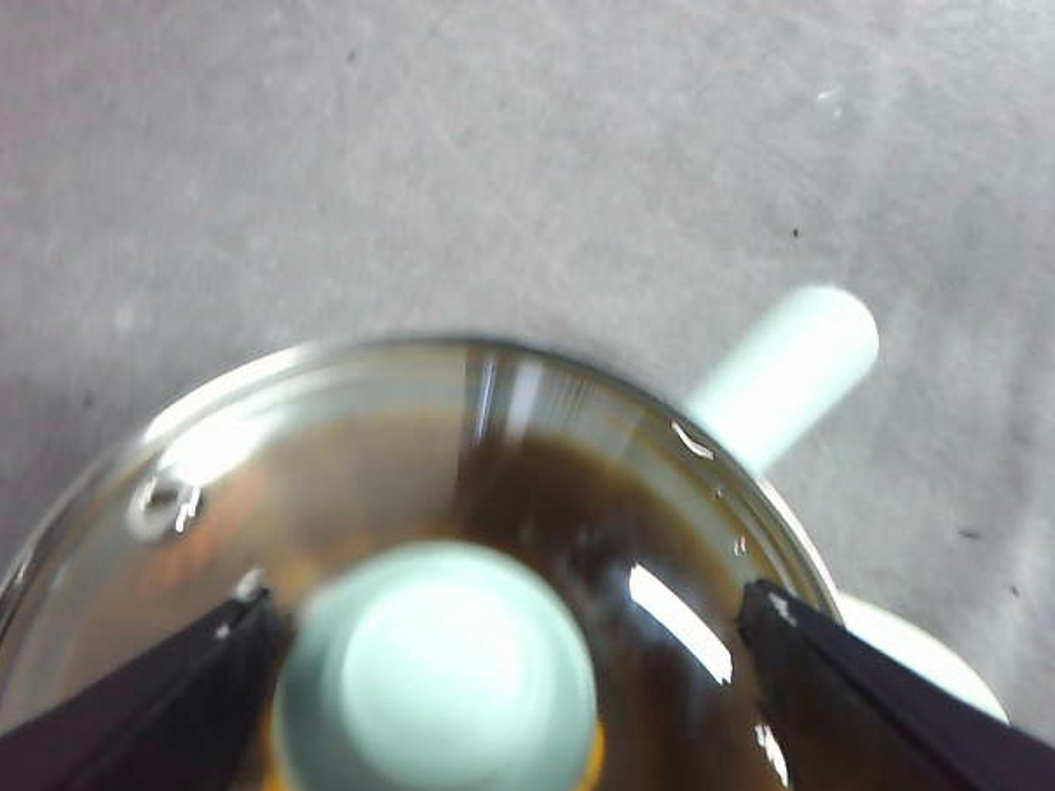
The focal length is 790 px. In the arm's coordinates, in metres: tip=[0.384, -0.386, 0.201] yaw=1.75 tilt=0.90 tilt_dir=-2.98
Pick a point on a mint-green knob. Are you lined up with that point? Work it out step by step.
Mint-green knob: pixel (436, 689)
Where the gripper would land if lowered vertically: (516, 608)
Offset right in the image ≈ -0.012 m
Offset up in the image ≈ -0.014 m
Image right, in the arm's axes = (cos(yaw), sin(yaw)) = (cos(1.75), sin(1.75)) = (-0.178, 0.984)
Image up, in the arm's axes = (-sin(yaw), cos(yaw)) = (-0.984, -0.178)
Move = offset right × image right + offset up × image up = -0.012 × (-0.178, 0.984) + (-0.014) × (-0.984, -0.178) = (0.016, -0.009) m
New position = tip + move = (0.384, -0.386) + (0.016, -0.009) = (0.400, -0.395) m
Length of the move = √(0.016² + (-0.009)²) = 0.018 m
Lined up (within 0.02 m)? 0.018 < 0.02, so yes
